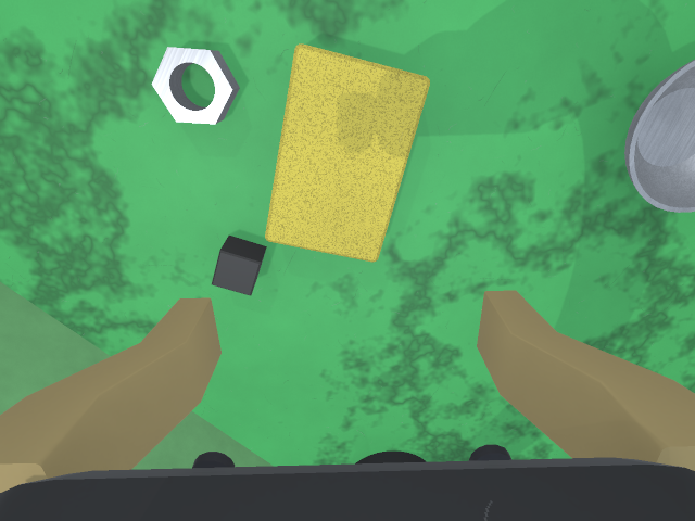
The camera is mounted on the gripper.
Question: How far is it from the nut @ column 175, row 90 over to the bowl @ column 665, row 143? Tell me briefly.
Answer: Looks like 31 cm.

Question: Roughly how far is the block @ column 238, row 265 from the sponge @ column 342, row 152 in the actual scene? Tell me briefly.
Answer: ~10 cm

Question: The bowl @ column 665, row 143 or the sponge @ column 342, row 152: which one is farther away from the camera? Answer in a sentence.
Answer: The bowl is the farther one.

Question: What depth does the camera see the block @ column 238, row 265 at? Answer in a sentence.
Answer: It's about 27 cm away.

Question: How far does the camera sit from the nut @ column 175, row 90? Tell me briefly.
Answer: About 23 cm from the camera.

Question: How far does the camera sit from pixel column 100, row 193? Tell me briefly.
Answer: About 27 cm.

